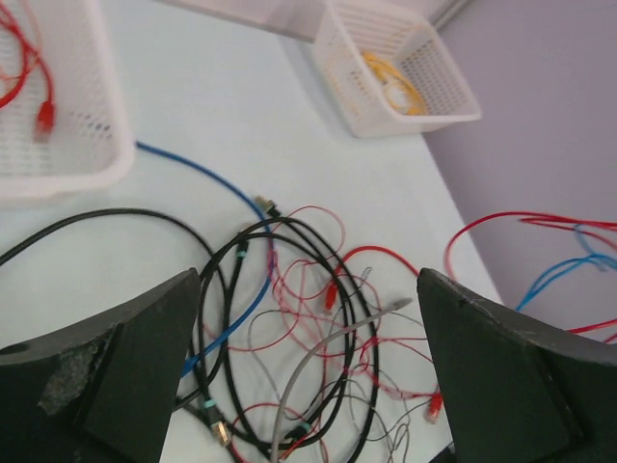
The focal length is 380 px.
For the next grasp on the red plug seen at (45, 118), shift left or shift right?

left

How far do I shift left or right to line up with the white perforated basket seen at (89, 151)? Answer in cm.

19.3 centimetres left

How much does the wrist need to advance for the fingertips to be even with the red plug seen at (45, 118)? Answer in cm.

23.4 centimetres

